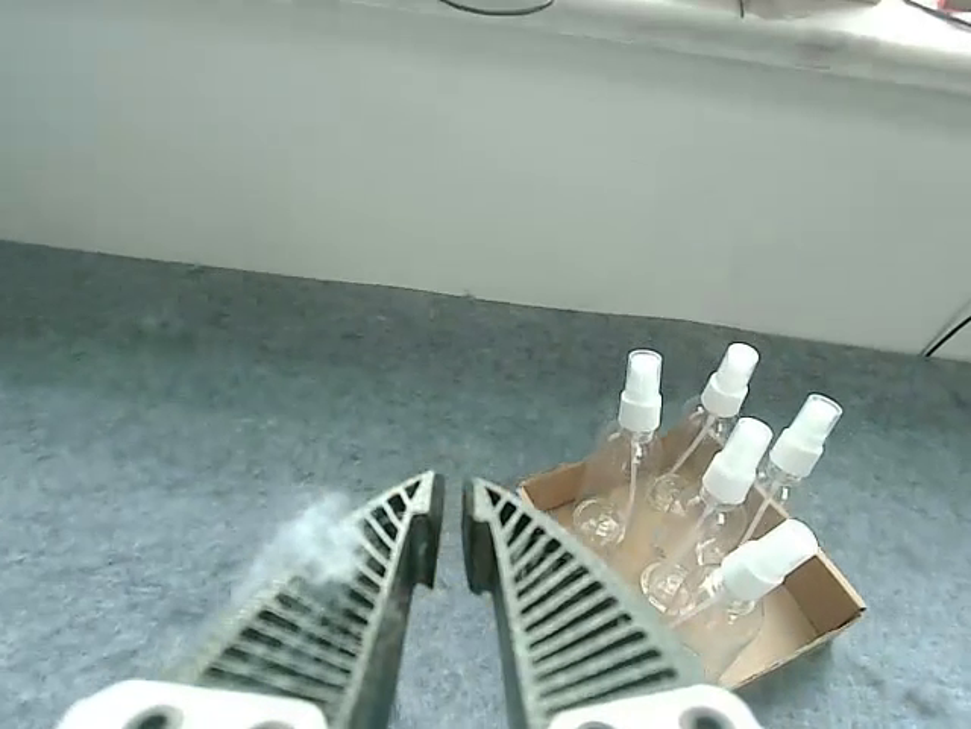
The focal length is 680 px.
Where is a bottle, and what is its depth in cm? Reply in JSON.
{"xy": [622, 467], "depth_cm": 39.4}
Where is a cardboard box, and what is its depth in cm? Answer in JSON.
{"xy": [817, 603], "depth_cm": 41.1}
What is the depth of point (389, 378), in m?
0.52
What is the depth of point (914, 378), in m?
0.58
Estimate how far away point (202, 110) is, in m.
0.50
